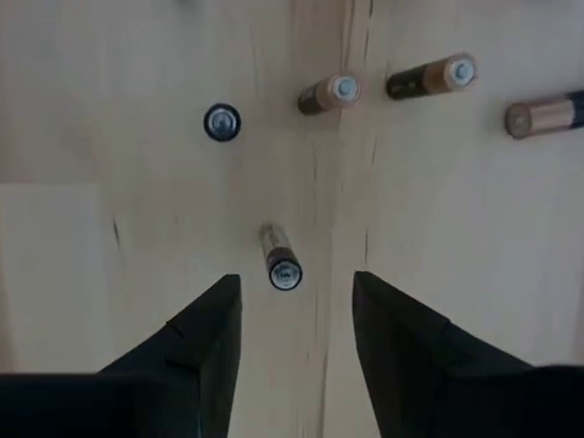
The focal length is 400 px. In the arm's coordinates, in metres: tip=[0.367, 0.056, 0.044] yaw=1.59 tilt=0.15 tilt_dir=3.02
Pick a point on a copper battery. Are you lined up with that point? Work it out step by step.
Copper battery: at (330, 95)
Going straight down, the gripper lands at: (286, 280)
Error right in the image ≈ 0.010 m
Error up in the image ≈ 0.052 m
Image right, in the arm's axes = (cos(yaw), sin(yaw)) = (cos(1.59), sin(1.59)) = (-0.019, 1.000)
Image up, in the arm's axes = (-sin(yaw), cos(yaw)) = (-1.000, -0.019)
Move = error right * image right + error up * image up = 0.010 * (-0.019, 1.000) + 0.052 * (-1.000, -0.019) = (-0.052, 0.009) m
Goal = tip + move = (0.367, 0.056) + (-0.052, 0.009) = (0.315, 0.065) m
Length of the move = sqrt((-0.052)^2 + 0.009^2) = 0.053 m
Lined up (within 0.02 m)? 0.053 >= 0.02, so no
